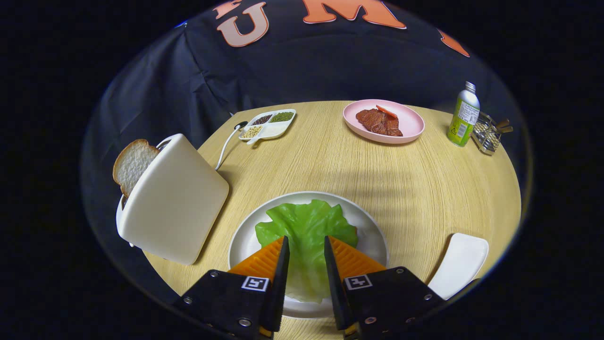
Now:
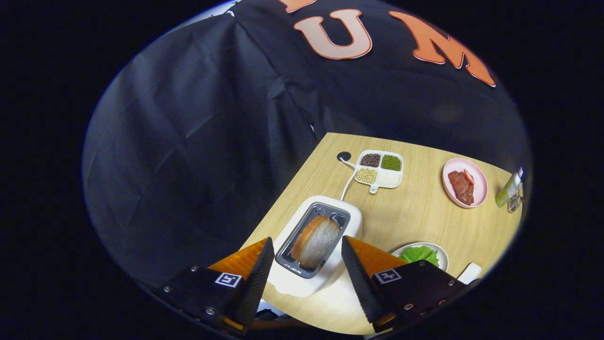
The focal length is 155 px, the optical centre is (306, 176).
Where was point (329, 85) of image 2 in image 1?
[239, 69]
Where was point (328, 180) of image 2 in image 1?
[219, 148]
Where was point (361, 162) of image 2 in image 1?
[252, 124]
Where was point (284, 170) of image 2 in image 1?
hidden
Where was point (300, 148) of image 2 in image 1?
hidden
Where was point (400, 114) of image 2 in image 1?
[303, 78]
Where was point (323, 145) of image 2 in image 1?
[228, 122]
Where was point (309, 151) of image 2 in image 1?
hidden
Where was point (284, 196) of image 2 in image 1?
hidden
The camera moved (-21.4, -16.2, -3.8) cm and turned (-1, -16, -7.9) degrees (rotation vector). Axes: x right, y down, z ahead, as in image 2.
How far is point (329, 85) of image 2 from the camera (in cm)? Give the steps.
Match in image 1: (239, 69)
Lens distortion: too large to triangulate
Depth ≈ 67.9 cm
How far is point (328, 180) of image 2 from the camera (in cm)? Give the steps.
Match in image 1: (219, 148)
Lens distortion: too large to triangulate
Depth ≈ 54.7 cm
